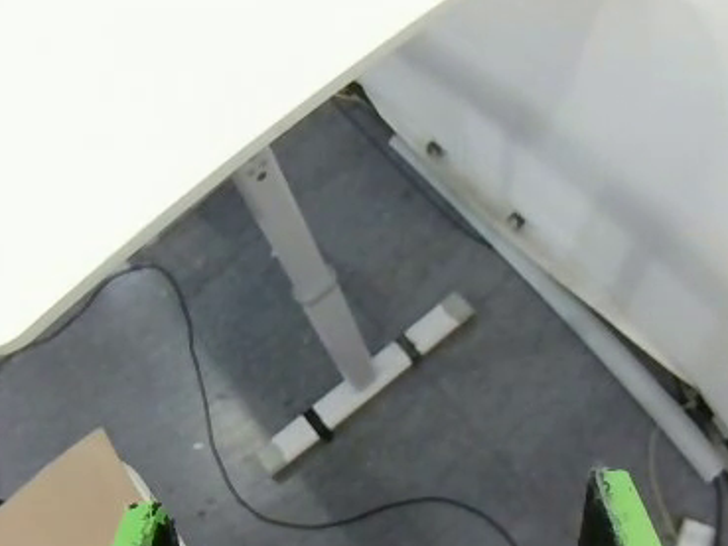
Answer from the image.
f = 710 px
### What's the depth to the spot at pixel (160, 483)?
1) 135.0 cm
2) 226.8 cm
1) 135.0 cm

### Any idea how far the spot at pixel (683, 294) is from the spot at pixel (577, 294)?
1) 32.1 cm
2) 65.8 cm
1) 32.1 cm

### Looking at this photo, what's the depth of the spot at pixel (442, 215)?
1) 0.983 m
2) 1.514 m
2) 1.514 m

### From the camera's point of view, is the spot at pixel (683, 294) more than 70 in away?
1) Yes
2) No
2) No

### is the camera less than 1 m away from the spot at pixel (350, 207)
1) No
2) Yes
1) No

